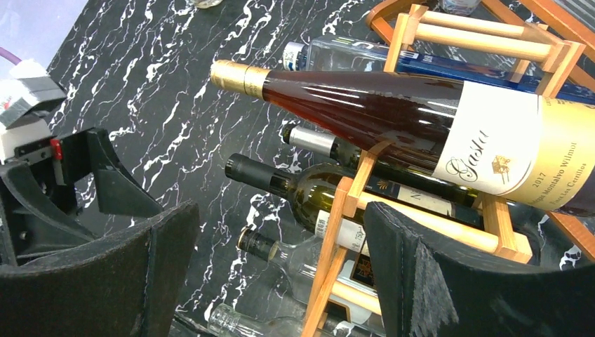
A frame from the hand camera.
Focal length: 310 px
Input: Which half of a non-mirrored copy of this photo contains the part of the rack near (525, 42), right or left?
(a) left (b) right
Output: b
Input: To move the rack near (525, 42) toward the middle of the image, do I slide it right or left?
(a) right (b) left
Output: b
